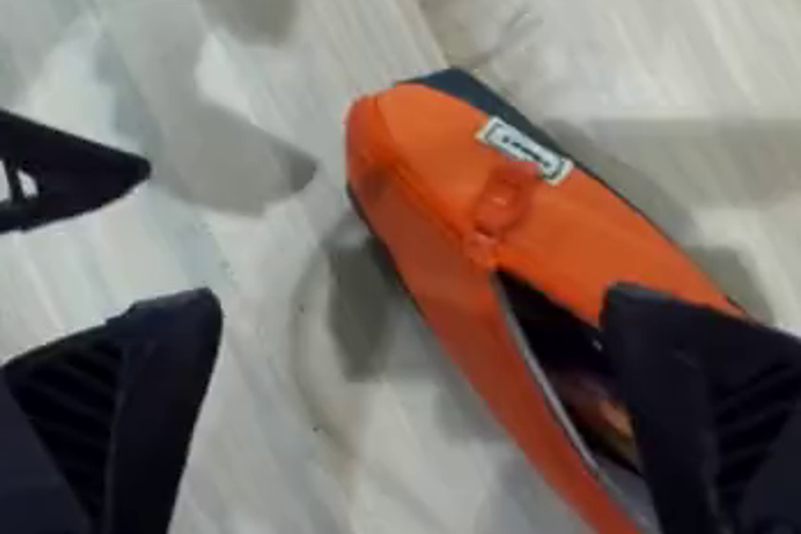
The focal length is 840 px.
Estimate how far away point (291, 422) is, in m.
0.409
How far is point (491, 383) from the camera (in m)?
0.327
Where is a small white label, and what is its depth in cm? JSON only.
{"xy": [500, 134], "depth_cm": 33.7}
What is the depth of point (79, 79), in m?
0.408
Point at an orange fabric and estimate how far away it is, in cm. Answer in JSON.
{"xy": [470, 217], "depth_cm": 28.7}
